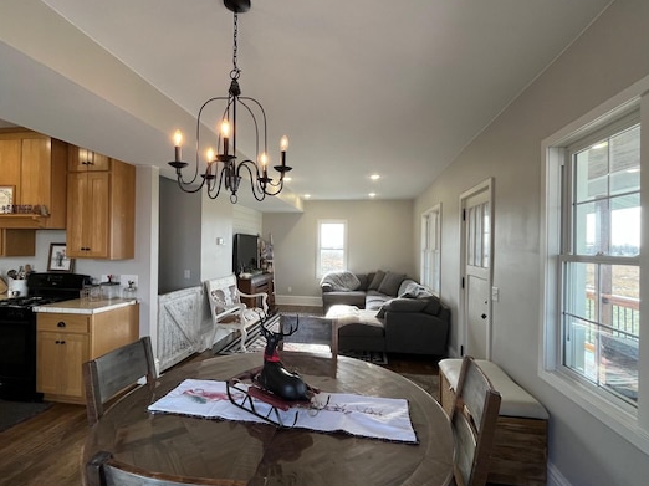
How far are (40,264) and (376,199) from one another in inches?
244

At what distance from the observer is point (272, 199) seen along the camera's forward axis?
240 inches

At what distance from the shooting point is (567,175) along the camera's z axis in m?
2.02

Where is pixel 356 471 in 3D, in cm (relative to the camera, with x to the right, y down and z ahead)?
(9, 66, 95)

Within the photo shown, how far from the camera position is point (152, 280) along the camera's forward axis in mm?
3376

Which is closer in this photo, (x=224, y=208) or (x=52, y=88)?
(x=52, y=88)

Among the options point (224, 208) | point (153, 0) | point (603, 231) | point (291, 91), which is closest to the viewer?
point (153, 0)

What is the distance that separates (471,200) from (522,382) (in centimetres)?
202

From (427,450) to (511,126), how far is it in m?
2.43

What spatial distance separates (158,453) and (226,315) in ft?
12.0

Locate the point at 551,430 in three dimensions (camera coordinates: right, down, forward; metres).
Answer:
(1.31, 1.09, 1.95)

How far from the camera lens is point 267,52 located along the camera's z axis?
6.10ft

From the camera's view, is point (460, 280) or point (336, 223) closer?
point (460, 280)

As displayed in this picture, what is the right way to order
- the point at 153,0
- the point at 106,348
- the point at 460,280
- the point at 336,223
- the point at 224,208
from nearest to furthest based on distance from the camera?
the point at 153,0 < the point at 106,348 < the point at 460,280 < the point at 224,208 < the point at 336,223

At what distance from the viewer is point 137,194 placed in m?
3.40

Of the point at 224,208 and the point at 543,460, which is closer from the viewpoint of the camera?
the point at 543,460

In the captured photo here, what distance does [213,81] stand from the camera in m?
2.18

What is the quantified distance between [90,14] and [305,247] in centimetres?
675

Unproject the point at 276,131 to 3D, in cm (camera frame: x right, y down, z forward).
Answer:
(-46, -105, 310)

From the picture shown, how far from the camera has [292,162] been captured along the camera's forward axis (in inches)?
167

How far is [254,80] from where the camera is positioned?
7.09 feet

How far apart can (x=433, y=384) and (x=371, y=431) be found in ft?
9.14

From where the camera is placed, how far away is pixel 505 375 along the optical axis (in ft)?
7.92
